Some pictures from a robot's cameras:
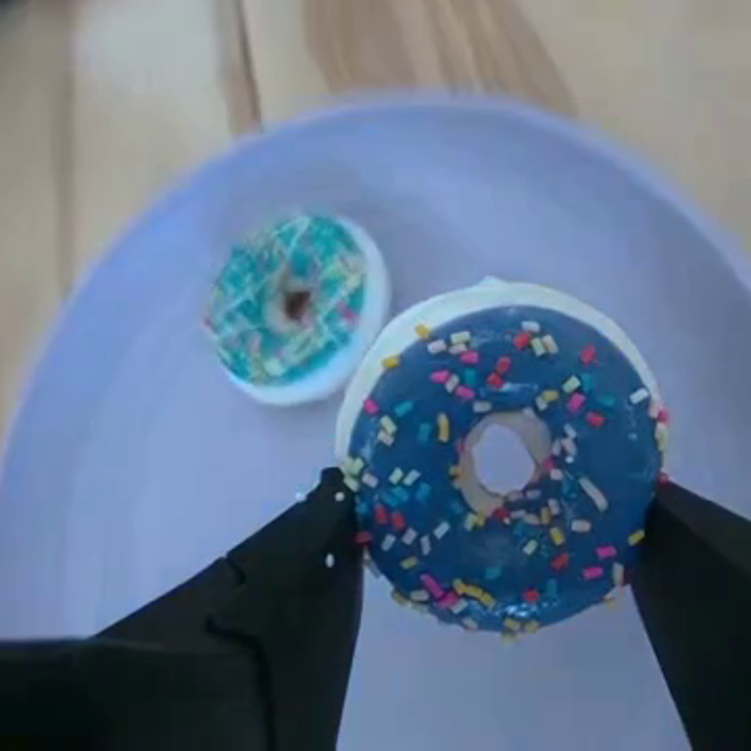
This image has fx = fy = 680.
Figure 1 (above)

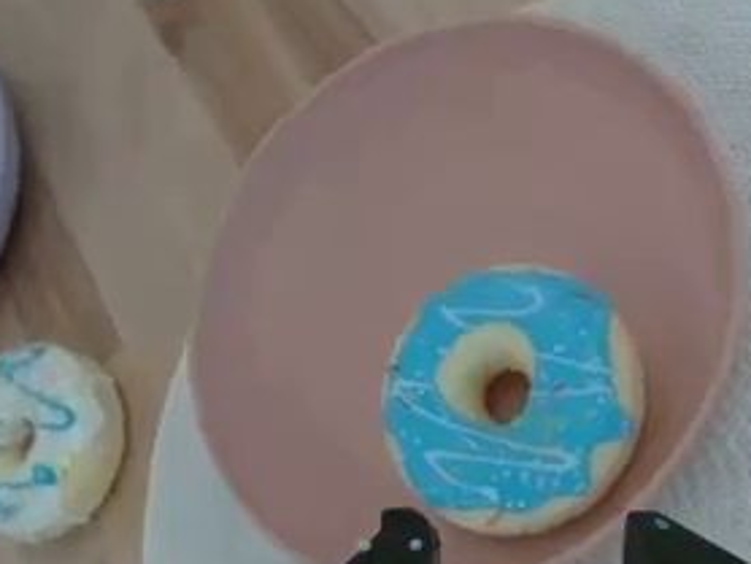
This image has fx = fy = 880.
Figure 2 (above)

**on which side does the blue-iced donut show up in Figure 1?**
right

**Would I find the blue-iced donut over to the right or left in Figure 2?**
right

